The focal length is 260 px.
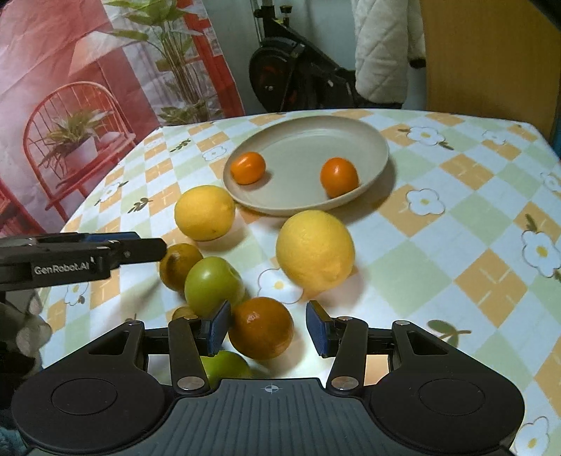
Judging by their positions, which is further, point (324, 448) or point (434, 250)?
point (434, 250)

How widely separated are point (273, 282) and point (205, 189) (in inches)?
4.42

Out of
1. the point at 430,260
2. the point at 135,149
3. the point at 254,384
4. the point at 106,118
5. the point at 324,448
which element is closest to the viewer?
the point at 324,448

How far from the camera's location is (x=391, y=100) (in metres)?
0.630

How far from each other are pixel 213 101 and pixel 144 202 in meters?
0.855

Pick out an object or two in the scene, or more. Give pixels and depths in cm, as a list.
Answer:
- plant poster [87, 105]: 68.0 cm
- green fruit [212, 286]: 18.7 cm
- beige plate [309, 140]: 33.6 cm

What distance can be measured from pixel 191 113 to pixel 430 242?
1074 millimetres

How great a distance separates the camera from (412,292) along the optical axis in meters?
0.175

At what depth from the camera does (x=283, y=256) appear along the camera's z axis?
0.182m

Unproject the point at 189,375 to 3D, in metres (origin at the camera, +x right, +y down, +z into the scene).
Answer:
(-0.021, 0.034, 0.061)

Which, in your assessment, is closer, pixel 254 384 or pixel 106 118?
pixel 254 384

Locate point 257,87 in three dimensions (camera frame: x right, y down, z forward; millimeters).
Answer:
(-67, -882, 1277)

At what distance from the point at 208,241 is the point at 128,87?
2.938 feet

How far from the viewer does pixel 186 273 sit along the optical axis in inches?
8.53

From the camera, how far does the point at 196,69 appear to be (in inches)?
34.70

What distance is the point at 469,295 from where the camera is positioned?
6.12 inches

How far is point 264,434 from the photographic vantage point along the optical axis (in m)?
0.042

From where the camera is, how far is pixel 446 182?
23.1 centimetres
